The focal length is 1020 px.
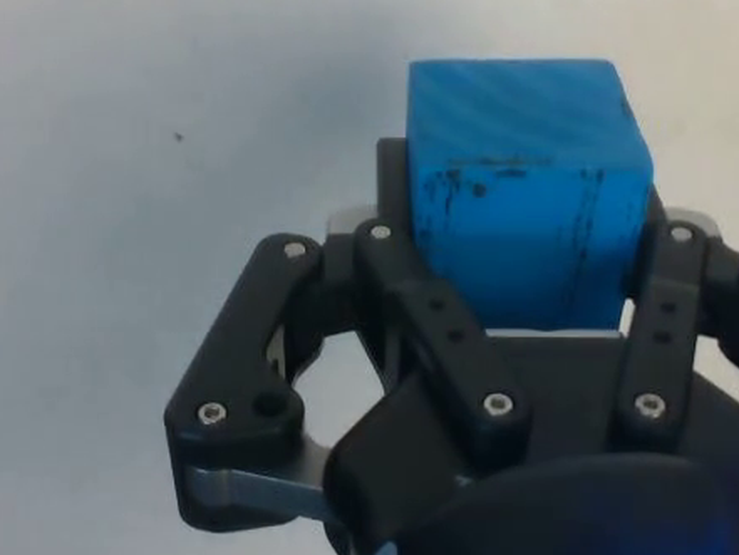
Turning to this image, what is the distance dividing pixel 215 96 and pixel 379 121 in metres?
0.06

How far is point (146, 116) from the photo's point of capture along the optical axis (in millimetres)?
357

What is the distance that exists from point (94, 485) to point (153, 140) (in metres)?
0.20

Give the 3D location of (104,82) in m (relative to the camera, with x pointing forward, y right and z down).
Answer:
(0.349, -0.089, -0.065)

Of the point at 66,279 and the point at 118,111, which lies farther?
the point at 66,279

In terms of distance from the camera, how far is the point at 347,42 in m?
0.34

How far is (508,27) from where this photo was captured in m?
0.34

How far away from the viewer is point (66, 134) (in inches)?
14.23

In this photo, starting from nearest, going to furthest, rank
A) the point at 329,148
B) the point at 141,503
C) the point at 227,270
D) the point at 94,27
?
1. the point at 94,27
2. the point at 329,148
3. the point at 227,270
4. the point at 141,503

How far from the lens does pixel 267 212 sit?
382 millimetres

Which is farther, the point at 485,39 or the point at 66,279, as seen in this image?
the point at 66,279

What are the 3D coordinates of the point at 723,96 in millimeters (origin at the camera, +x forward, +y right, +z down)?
(354, 121, -62)

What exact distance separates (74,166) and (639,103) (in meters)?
0.20

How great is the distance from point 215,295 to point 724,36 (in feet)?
0.69

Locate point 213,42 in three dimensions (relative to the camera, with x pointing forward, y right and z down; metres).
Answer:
(0.340, -0.051, -0.077)

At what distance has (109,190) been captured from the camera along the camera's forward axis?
0.38 metres

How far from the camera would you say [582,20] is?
0.34 metres

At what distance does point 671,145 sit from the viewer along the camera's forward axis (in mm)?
365

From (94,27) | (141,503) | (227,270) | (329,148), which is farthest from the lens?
(141,503)

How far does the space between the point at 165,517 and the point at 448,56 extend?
27.6 centimetres

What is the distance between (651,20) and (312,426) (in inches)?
8.85

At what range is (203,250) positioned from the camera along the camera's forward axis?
15.48 inches
